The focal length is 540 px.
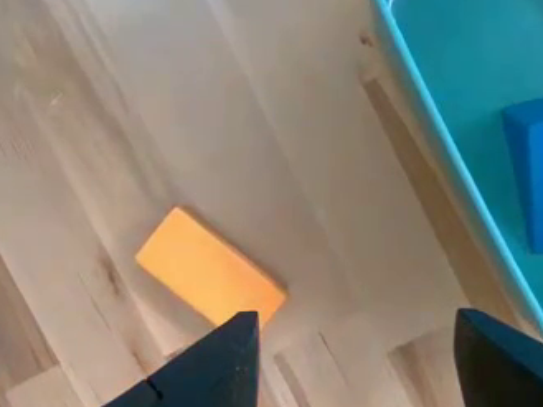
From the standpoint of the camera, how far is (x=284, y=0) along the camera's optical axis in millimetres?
242

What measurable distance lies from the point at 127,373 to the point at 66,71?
139mm

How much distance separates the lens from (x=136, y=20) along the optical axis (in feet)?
0.81

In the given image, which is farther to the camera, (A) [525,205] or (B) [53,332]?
(B) [53,332]

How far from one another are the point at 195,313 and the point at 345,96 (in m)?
0.12

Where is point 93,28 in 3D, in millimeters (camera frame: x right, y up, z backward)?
(-78, 76, -247)

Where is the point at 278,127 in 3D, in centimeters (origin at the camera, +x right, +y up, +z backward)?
(0.4, 3.3, -24.2)

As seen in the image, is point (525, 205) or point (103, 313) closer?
point (525, 205)

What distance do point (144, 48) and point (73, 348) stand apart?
0.14 metres

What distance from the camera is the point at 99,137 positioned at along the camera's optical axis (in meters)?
0.25

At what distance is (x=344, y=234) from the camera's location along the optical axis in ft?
0.79

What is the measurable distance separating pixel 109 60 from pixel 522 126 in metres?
0.18

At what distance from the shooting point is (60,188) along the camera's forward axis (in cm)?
24.8

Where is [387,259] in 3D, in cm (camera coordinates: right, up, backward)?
(5.3, -2.6, -24.0)

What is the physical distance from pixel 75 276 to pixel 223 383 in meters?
0.19

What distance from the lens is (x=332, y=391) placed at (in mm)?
241

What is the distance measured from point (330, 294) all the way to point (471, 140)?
93mm

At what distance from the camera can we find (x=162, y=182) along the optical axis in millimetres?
245

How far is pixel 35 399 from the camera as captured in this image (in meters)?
0.25

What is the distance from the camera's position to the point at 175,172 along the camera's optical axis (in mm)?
245
